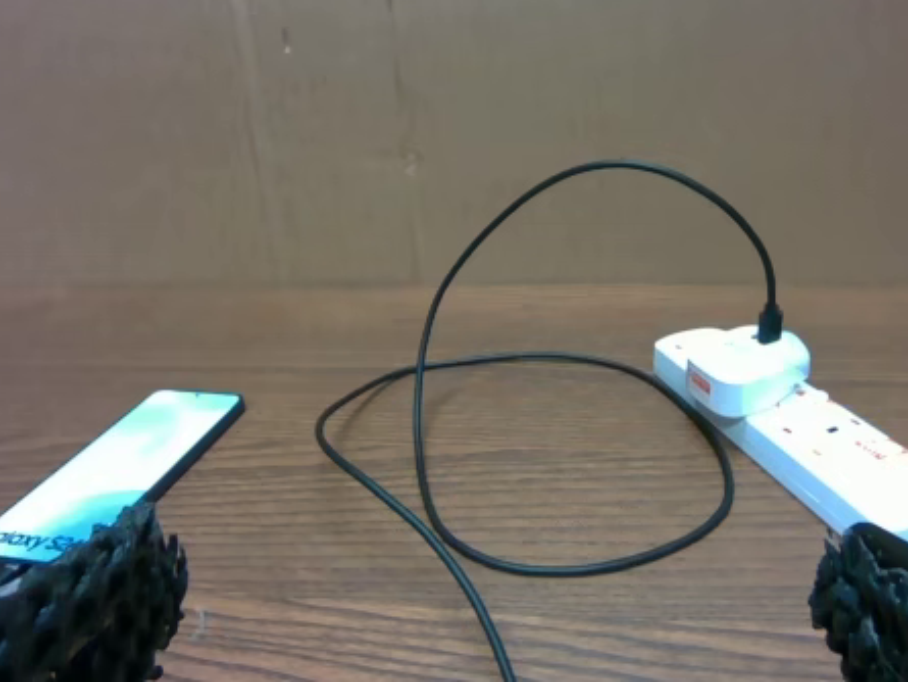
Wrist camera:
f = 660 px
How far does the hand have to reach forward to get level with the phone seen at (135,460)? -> Close to 0.259 meters.
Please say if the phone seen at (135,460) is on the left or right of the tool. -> For the phone seen at (135,460), it's left.
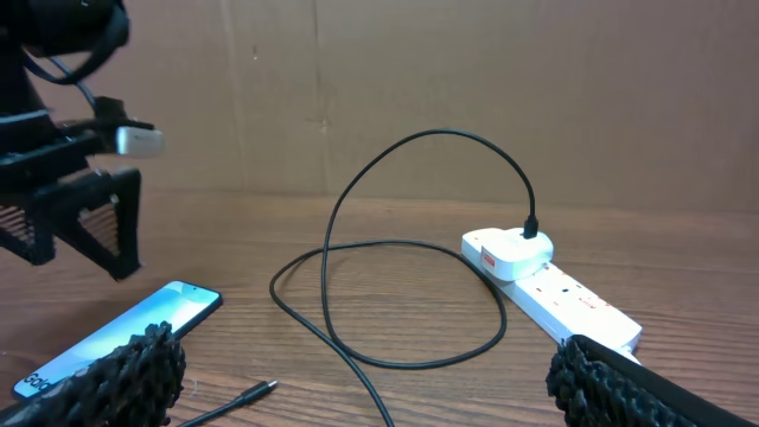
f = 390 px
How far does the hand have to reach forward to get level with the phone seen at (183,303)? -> Close to 0.244 meters.
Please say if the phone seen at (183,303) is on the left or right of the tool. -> For the phone seen at (183,303), it's left.
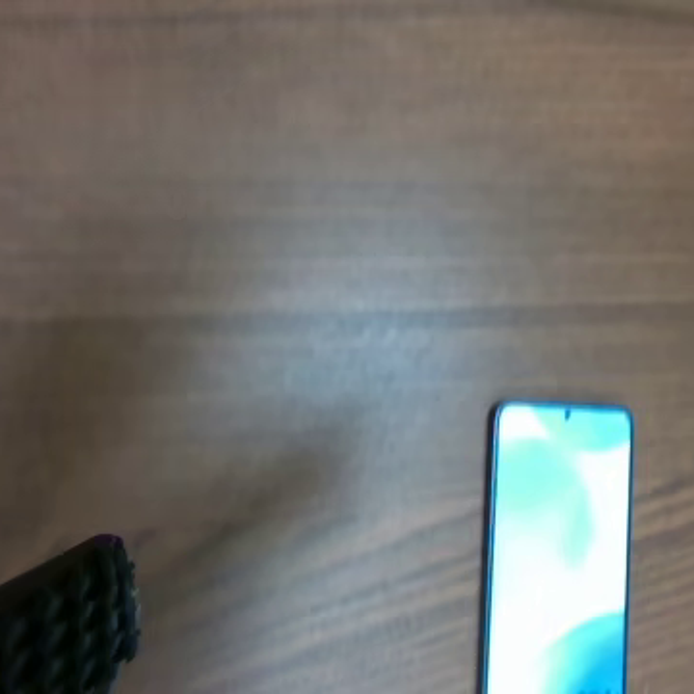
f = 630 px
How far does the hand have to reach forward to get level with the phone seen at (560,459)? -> Close to 0.180 meters.
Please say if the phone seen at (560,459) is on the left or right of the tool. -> For the phone seen at (560,459), it's right.
